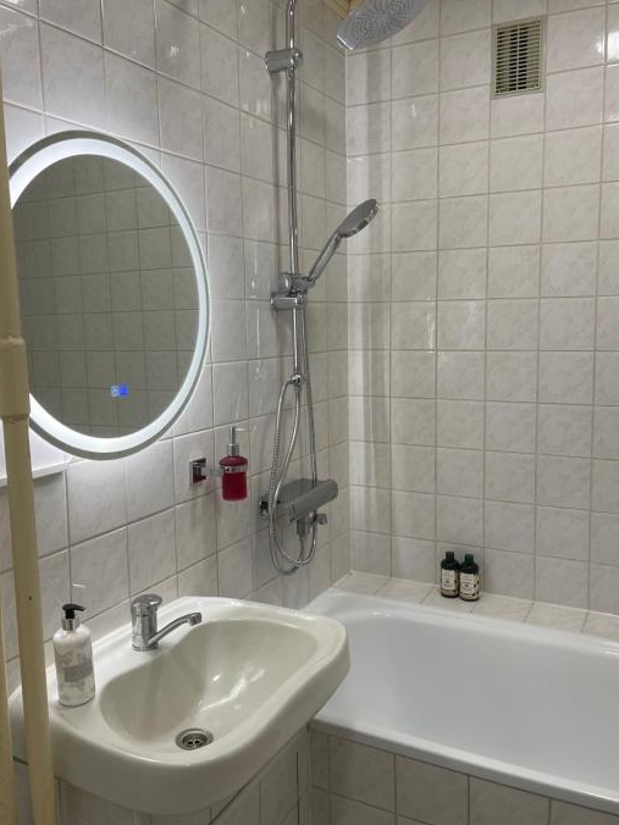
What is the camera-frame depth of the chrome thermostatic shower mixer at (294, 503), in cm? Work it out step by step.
Edge pixels: (259, 511), (338, 486)
Real span parallel to the image plane ≈ 24.8 cm
Span in pixels = √((338 - 259)² + (511 - 486)²) = 83 px
Focal length ≈ 700 px
Depth = focal length · real span / span in pixels = 700 · 24.8 / 83 = 209.2 cm
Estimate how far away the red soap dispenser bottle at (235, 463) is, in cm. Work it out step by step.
Edge pixels: (233, 425), (233, 502)
Real span parallel to the image plane ≈ 18.7 cm
Span in pixels = 502 - 425 = 77 px
Depth = focal length · real span / span in pixels = 700 · 18.7 / 77 = 170.0 cm
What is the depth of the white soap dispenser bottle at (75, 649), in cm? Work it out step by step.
Edge pixels: (67, 602), (77, 707)
Real span parallel to the image plane ≈ 17.8 cm
Span in pixels = √((77 - 67)² + (707 - 602)²) = 105 px
Depth = focal length · real span / span in pixels = 700 · 17.8 / 105 = 118.7 cm
